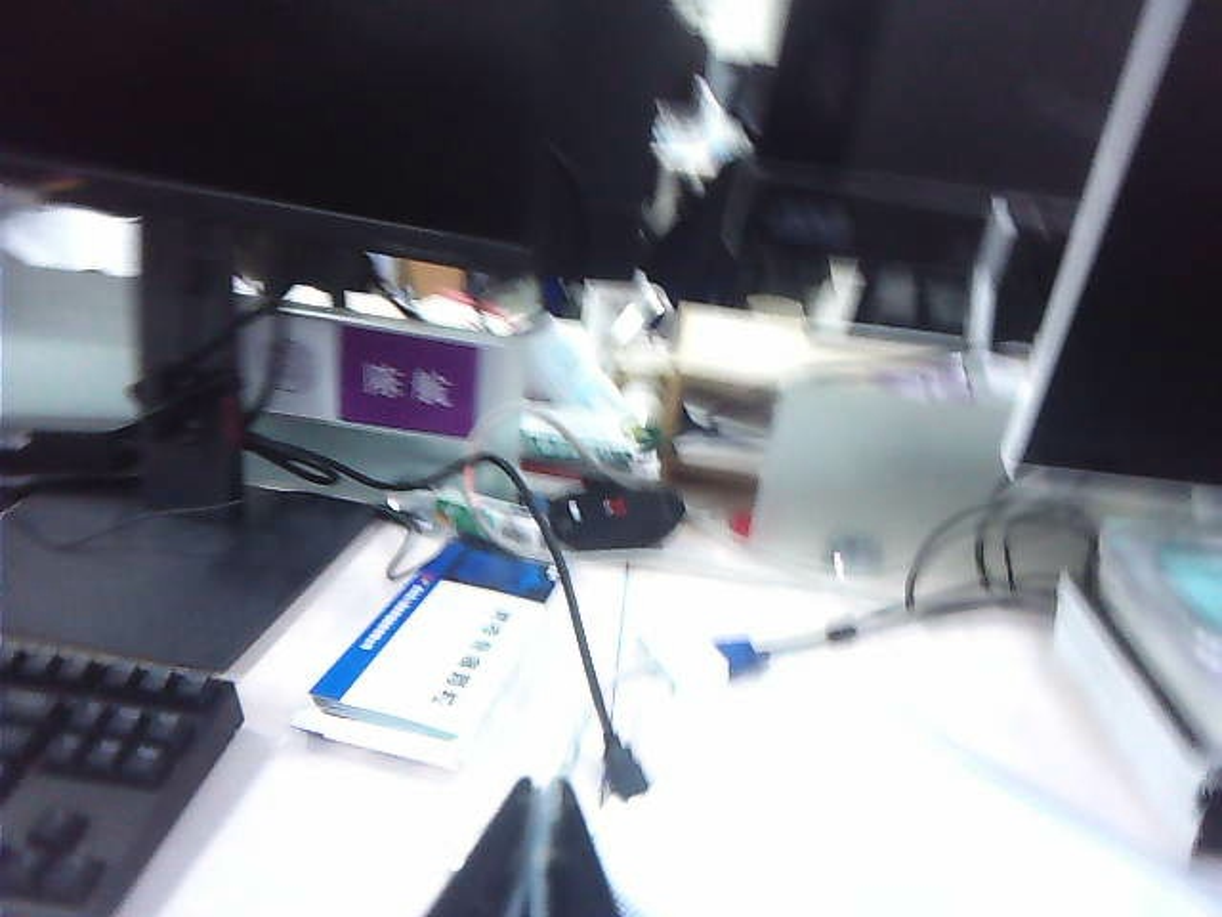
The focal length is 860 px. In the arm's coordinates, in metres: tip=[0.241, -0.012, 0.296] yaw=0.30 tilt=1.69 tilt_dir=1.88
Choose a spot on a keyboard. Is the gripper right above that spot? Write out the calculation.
Keyboard: at (96, 767)
Where the gripper would land: below the image
Gap right in the image ≈ -0.219 m
Gap up in the image ≈ 0.244 m
Image right, in the arm's axes = (cos(yaw), sin(yaw)) = (cos(0.30), sin(0.30)) = (0.955, 0.296)
Image up, in the arm's axes = (-sin(yaw), cos(yaw)) = (-0.296, 0.955)
Move = gap right · image right + gap up · image up = -0.219 · (0.955, 0.296) + 0.244 · (-0.296, 0.955) = (-0.281, 0.168) m
Target = tip + move = (0.241, -0.012) + (-0.281, 0.168) = (-0.040, 0.156) m
Distance to move = √((-0.281)² + 0.168²) = 0.327 m
Lined up (within 0.02 m)? 0.327 ≥ 0.02, so no
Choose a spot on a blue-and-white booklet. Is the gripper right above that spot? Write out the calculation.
Blue-and-white booklet: at (430, 660)
Where the gripper would land: below the image
Gap right in the image ≈ -0.090 m
Gap up in the image ≈ 0.358 m
Image right, in the arm's axes = (cos(yaw), sin(yaw)) = (cos(0.30), sin(0.30)) = (0.955, 0.296)
Image up, in the arm's axes = (-sin(yaw), cos(yaw)) = (-0.296, 0.955)
Move = gap right · image right + gap up · image up = -0.090 · (0.955, 0.296) + 0.358 · (-0.296, 0.955) = (-0.192, 0.315) m
Target = tip + move = (0.241, -0.012) + (-0.192, 0.315) = (0.049, 0.303) m
Distance to move = √((-0.192)² + 0.315²) = 0.369 m
Lined up (within 0.02 m)? 0.369 ≥ 0.02, so no
